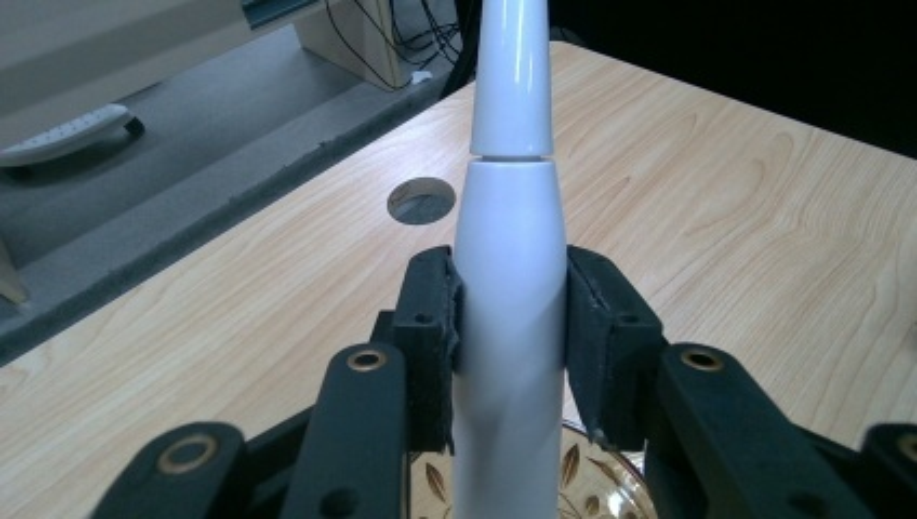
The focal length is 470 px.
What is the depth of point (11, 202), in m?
1.343
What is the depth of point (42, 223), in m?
1.274
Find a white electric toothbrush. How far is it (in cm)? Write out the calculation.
Location: (511, 238)
Edges: (455, 259), (565, 259)
Apparent size = 565 - 455 = 110 px
Real size ≈ 2.2 cm
Depth = focal length * real size / apparent size = 470 * 2.2 / 110 = 9.4 cm
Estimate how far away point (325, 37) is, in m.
1.597
